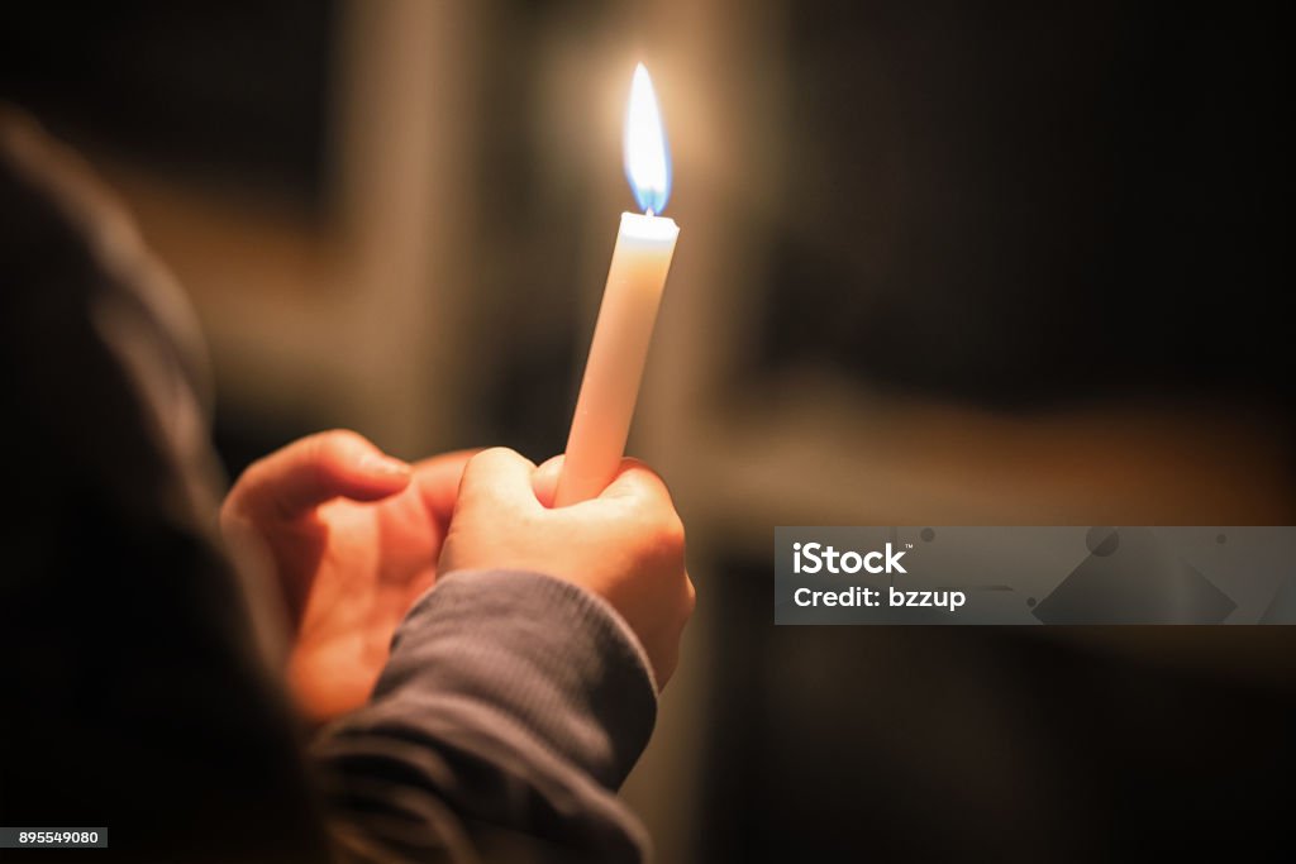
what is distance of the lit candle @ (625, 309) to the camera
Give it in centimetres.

51.5 cm

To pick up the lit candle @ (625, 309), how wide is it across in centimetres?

2.0 cm

